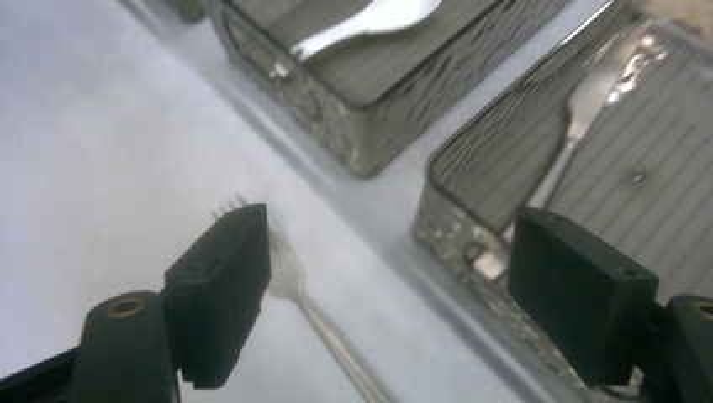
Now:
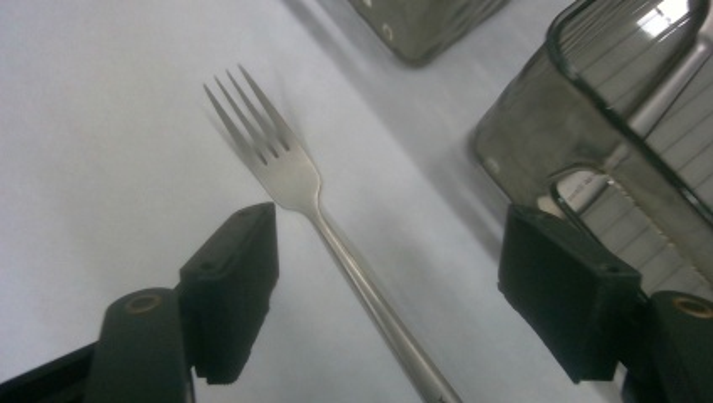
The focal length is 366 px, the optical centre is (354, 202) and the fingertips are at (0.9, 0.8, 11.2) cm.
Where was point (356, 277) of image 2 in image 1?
[335, 345]
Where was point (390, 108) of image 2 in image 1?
[352, 211]
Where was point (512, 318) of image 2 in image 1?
[466, 367]
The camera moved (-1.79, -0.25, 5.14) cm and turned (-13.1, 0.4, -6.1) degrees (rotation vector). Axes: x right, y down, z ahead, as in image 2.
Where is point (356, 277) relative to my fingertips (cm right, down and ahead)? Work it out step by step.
Same point in image 1: (335, 345)
Lens distortion: small
With the camera's turn undone = (335, 345) rotated by (13.1, -0.4, 6.1) degrees = (324, 252)
Parallax in x = 324 − 356 = -32 px
Pixels from centre = 324 − 354 = -30 px
Depth = (focal length × move right − pixels from centre × move ahead) / parallax = (366 × (-1.79) − (-30) × 5.14) / (-32) = (-655.14 − (-154.2)) / (-32) = -500.94 / (-32) = 15.7 cm
Right of the camera = (x − centre x) × depth / focal length = (356 − 354) × 15.7 / 366 = 0.1 cm
Down from the camera = (y − centre y) × depth / focal length = (277 − 202) × 15.7 / 366 = 3.2 cm
Offset = (right, down, depth) − fingertips = (0.1, 3.2, 15.7) − (0.9, 0.8, 11.2) = (-0.8, 2.4, 4.5) cm
If I closed now, would that point be between the fingertips? no
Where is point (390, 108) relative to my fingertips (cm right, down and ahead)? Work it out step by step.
Same point in image 1: (352, 211)
Lens distortion: small
With the camera's turn undone = (352, 211) rotated by (13.1, -0.4, 6.1) degrees = (353, 126)
Parallax in x = 353 − 390 = -37 px
Pixels from centre = 353 − 354 = -1 px
Depth = (focal length × move right − pixels from centre × move ahead) / parallax = (366 × (-1.79) − (-1) × 5.14) / (-37) = (-655.14 − (-5.14)) / (-37) = -650 / (-37) = 17.6 cm
Right of the camera = (x − centre x) × depth / focal length = (390 − 354) × 17.6 / 366 = 1.7 cm
Down from the camera = (y − centre y) × depth / focal length = (108 − 202) × 17.6 / 366 = -4.5 cm
Offset = (right, down, depth) − fingertips = (1.7, -4.5, 17.6) − (0.9, 0.8, 11.2) = (0.8, -5.3, 6.4) cm
If I closed now, would that point be between the fingertips? no
